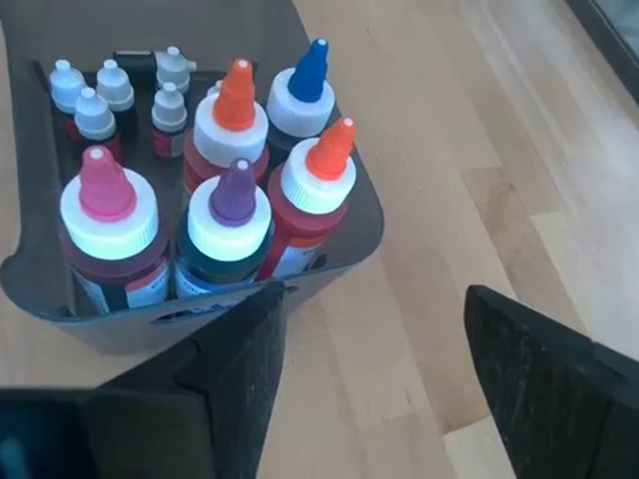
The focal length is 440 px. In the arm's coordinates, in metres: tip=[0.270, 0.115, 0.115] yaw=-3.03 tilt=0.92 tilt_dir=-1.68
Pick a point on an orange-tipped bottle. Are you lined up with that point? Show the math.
Orange-tipped bottle: at (312, 184)
Where the gripper would land if it went straight down: (282, 405)
Offset right in the image ≈ -0.013 m, ignoring height (the point only appears right of the landing spot because of the viewpoint)
Offset up in the image ≈ 0.055 m
Image right, in the arm's axes = (cos(yaw), sin(yaw)) = (cos(-3.03), sin(-3.03)) = (-0.994, -0.111)
Image up, in the arm's axes = (-sin(yaw), cos(yaw)) = (0.111, -0.994)
Move = offset right * image right + offset up * image up = -0.013 * (-0.994, -0.111) + 0.055 * (0.111, -0.994) = (0.019, -0.053) m
New position = tip + move = (0.270, 0.115) + (0.019, -0.053) = (0.289, 0.062) m
Distance to move = sqrt(0.019^2 + (-0.053)^2) = 0.056 m
Lined up (within 0.02 m)? 0.056 >= 0.02, so no
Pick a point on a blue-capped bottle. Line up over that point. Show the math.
Blue-capped bottle: at (300, 105)
Where the gripper would land if it went straight down: (282, 405)
Offset right in the image ≈ -0.017 m, ignoring height (the point only appears right of the landing spot because of the viewpoint)
Offset up in the image ≈ 0.100 m
Image right, in the arm's axes = (cos(yaw), sin(yaw)) = (cos(-3.03), sin(-3.03)) = (-0.994, -0.111)
Image up, in the arm's axes = (-sin(yaw), cos(yaw)) = (0.111, -0.994)
Move = offset right * image right + offset up * image up = -0.017 * (-0.994, -0.111) + 0.100 * (0.111, -0.994) = (0.028, -0.098) m
New position = tip + move = (0.270, 0.115) + (0.028, -0.098) = (0.298, 0.017) m
Distance to move = sqrt(0.028^2 + (-0.098)^2) = 0.102 m
Already lined up (within 0.02 m)? 0.102 >= 0.02, so no
